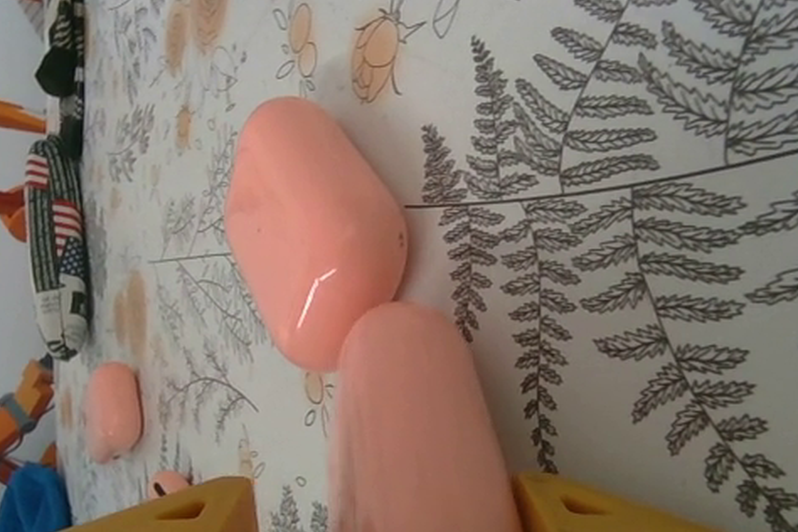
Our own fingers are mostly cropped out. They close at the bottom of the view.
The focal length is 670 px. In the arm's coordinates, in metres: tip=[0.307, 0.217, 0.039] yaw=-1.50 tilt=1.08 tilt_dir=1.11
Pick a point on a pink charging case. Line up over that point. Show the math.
Pink charging case: at (317, 231)
Spot straight below the gripper: (384, 509)
Gap right in the image ~ -0.030 m
Gap up in the image ~ 0.040 m
Image right, in the arm's axes = (cos(yaw), sin(yaw)) = (cos(-1.50), sin(-1.50)) = (0.071, -0.997)
Image up, in the arm's axes = (-sin(yaw), cos(yaw)) = (0.997, 0.071)
Move = gap right * image right + gap up * image up = -0.030 * (0.071, -0.997) + 0.040 * (0.997, 0.071) = (0.038, 0.033) m
Target = tip + move = (0.307, 0.217) + (0.038, 0.033) = (0.345, 0.250) m
Length of the move = sqrt(0.038**2 + 0.033**2) = 0.050 m
Lined up before moving (within 0.02 m)? 0.050 >= 0.02, so no
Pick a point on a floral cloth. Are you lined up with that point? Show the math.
Floral cloth: at (627, 88)
Spot straight below the gripper: (384, 509)
Gap right in the image ~ 0.021 m
Gap up in the image ~ 0.058 m
Image right, in the arm's axes = (cos(yaw), sin(yaw)) = (cos(-1.50), sin(-1.50)) = (0.071, -0.997)
Image up, in the arm's axes = (-sin(yaw), cos(yaw)) = (0.997, 0.071)
Move = gap right * image right + gap up * image up = 0.021 * (0.071, -0.997) + 0.058 * (0.997, 0.071) = (0.059, -0.017) m
Target = tip + move = (0.307, 0.217) + (0.059, -0.017) = (0.366, 0.200) m
Length of the move = sqrt(0.059**2 + (-0.017)**2) = 0.061 m
Lined up (within 0.02 m)? 0.061 >= 0.02, so no
